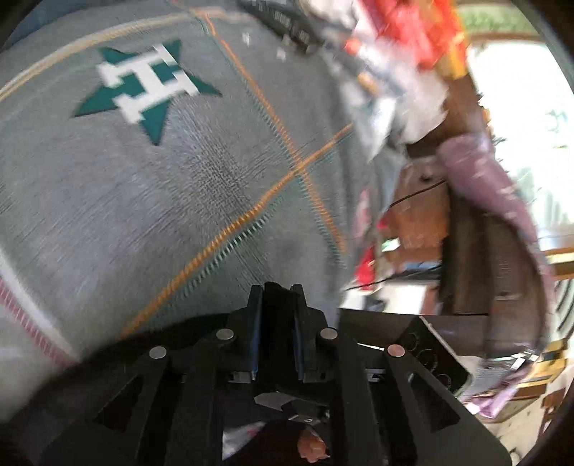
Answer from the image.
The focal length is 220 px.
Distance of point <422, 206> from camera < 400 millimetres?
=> Nope.
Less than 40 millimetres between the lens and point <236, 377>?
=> Nope.
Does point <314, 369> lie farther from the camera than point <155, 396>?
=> Yep.
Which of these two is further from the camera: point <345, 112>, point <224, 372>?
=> Point <345, 112>.
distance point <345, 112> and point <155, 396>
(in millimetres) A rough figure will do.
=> Approx. 344 millimetres.
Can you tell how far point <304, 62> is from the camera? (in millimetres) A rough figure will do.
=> Approx. 229 millimetres.
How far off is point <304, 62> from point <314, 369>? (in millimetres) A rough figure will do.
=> Approx. 324 millimetres.
